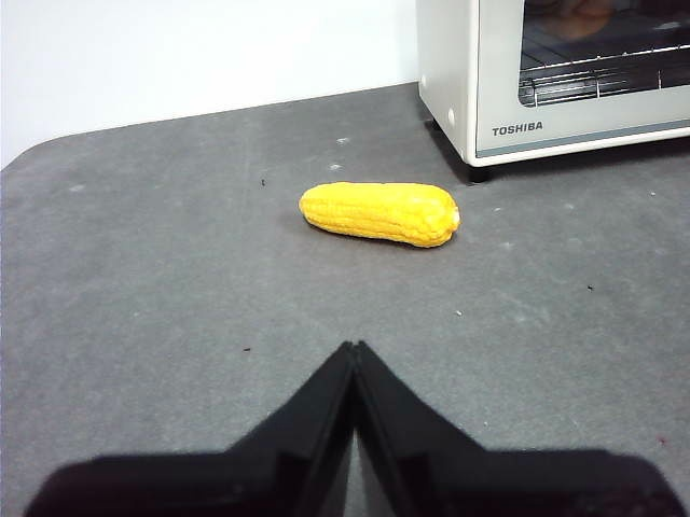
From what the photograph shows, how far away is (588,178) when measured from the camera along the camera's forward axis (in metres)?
0.420

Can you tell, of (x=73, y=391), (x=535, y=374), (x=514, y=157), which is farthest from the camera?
(x=514, y=157)

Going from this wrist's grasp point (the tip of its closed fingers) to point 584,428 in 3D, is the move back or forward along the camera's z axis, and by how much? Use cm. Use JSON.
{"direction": "forward", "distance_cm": 10.4}

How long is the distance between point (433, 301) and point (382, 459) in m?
0.235

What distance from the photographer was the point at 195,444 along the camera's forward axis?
245 millimetres

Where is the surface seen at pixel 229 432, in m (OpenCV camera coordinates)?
(-0.063, 0.088, 0.249)

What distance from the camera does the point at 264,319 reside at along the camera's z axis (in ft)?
1.044

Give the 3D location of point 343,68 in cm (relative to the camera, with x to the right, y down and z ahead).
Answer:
(-1.4, -28.0, 71.8)

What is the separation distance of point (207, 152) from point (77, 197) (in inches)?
5.91

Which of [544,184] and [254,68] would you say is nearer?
[544,184]

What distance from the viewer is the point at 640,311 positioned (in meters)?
0.284

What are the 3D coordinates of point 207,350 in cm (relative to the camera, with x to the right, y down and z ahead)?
(-8.9, 5.6, 30.1)

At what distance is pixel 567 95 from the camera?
15.06 inches

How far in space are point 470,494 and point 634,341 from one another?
10.11 inches

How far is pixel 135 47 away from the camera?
0.666 m

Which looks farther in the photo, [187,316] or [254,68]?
[254,68]

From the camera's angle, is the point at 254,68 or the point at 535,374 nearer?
the point at 535,374

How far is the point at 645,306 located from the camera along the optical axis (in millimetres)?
287

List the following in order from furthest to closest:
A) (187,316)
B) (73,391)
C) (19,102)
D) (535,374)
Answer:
(19,102) → (187,316) → (73,391) → (535,374)

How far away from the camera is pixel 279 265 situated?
1.211 ft

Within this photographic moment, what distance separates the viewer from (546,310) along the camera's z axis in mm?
294

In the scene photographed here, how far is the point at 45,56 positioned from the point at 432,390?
693 mm

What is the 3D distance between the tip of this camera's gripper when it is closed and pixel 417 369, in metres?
0.152

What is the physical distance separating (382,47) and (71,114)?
453 millimetres

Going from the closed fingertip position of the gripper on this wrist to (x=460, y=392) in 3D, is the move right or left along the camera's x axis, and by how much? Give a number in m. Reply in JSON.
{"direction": "right", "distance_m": 0.054}

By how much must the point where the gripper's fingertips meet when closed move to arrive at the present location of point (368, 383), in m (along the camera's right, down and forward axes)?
(0.002, -0.003, -0.020)

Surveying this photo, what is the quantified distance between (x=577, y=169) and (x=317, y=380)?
404 mm
